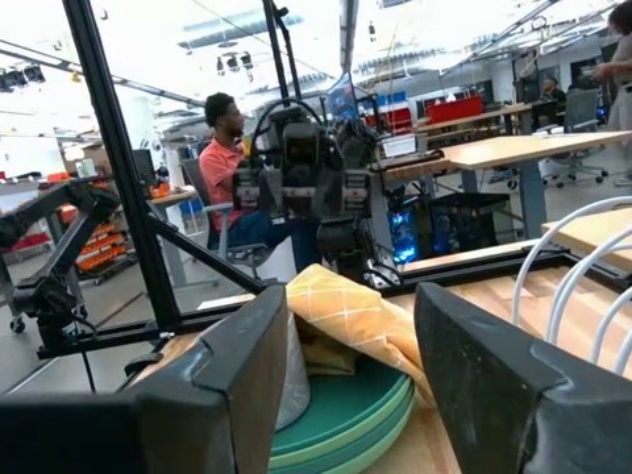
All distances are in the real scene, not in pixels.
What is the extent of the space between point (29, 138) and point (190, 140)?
70.00 inches

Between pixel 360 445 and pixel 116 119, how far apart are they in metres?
0.684

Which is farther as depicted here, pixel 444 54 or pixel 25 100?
pixel 444 54

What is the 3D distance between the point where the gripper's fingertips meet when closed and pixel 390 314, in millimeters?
312

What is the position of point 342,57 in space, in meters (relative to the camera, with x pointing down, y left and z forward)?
(-2.212, -0.329, 5.266)

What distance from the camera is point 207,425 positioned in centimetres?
5.2

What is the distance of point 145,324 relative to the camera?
0.886m

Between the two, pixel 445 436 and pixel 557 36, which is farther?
pixel 557 36

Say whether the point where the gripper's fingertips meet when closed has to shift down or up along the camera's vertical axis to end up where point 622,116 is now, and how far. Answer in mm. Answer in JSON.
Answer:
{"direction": "up", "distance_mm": 977}

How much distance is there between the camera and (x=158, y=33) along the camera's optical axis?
4814 millimetres

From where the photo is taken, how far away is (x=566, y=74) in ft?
17.173

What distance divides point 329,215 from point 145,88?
5061 mm

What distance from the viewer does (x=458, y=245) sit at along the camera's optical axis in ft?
8.574

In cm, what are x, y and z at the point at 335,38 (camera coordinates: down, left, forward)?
(-240.1, -22.9, 518.0)

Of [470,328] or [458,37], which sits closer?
[470,328]

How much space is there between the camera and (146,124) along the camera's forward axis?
16.507 feet

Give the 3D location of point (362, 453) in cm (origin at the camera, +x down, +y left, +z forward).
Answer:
(17.5, -3.8, 34.7)

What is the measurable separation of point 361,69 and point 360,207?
5223 millimetres

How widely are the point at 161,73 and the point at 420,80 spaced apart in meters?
3.180

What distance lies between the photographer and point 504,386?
0.219 ft

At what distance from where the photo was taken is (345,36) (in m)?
5.121

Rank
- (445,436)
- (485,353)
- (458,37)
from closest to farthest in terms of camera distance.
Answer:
(485,353) < (445,436) < (458,37)

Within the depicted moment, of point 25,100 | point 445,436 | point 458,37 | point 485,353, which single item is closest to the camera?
point 485,353

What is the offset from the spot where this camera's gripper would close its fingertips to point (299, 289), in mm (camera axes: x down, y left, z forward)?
(35, 26, 332)

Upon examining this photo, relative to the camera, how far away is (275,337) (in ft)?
0.293

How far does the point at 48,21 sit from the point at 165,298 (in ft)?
15.244

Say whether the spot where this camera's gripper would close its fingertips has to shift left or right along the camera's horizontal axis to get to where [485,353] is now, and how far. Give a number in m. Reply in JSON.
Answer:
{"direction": "right", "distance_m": 0.019}
